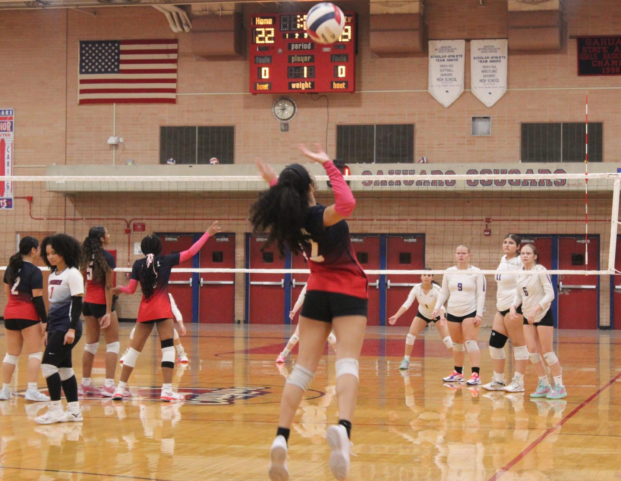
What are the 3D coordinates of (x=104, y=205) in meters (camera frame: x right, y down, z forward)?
(-5.58, -0.94, 21.41)

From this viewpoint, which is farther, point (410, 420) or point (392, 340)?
point (392, 340)

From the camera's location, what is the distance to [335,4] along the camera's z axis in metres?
20.6

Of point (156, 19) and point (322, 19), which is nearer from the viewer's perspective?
point (322, 19)

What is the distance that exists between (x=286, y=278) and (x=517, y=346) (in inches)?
475

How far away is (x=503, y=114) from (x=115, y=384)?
13.3 meters

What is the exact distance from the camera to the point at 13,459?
5.77 metres

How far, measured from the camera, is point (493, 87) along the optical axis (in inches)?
786

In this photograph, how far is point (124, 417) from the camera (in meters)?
7.52

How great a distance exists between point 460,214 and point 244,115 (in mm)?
6254

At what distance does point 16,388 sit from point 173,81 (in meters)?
13.3

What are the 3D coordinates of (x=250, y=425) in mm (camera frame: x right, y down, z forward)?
(-548, 1677, 7172)

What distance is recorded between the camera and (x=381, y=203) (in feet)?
66.7

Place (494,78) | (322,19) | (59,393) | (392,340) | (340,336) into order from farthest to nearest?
(494,78)
(392,340)
(322,19)
(59,393)
(340,336)

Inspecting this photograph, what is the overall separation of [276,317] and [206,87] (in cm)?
643

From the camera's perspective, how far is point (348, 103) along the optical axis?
20547 millimetres

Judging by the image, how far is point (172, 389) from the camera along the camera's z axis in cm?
908

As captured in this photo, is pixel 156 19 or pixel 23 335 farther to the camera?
pixel 156 19

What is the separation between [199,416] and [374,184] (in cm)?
1258

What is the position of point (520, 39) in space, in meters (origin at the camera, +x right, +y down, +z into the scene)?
(5.21, -4.97, 19.58)

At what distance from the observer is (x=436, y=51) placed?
2022cm

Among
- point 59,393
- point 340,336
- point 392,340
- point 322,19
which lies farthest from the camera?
point 392,340

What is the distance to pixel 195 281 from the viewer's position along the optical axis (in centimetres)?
2125
